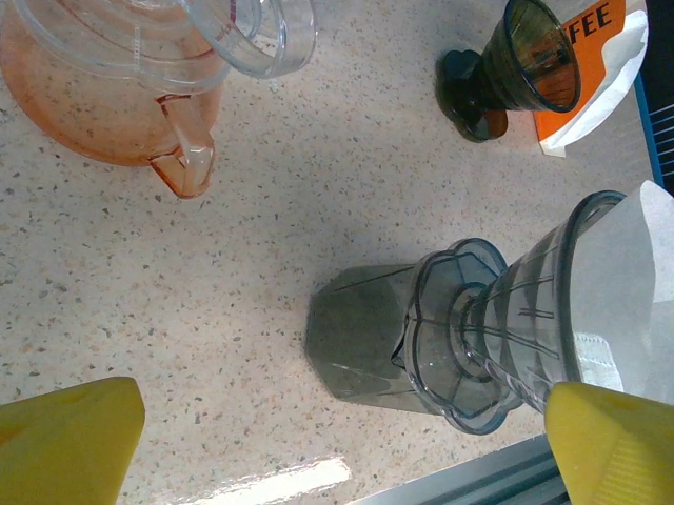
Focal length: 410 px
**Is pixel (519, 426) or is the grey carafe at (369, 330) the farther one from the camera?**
pixel (519, 426)

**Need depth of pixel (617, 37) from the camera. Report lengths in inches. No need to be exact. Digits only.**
16

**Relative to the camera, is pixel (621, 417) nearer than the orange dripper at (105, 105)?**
yep

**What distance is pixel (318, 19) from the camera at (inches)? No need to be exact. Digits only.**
13

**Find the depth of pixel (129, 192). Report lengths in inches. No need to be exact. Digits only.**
9

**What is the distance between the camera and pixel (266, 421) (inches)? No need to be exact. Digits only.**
10

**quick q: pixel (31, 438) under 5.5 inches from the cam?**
yep

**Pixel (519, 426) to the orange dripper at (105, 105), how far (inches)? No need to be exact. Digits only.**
16

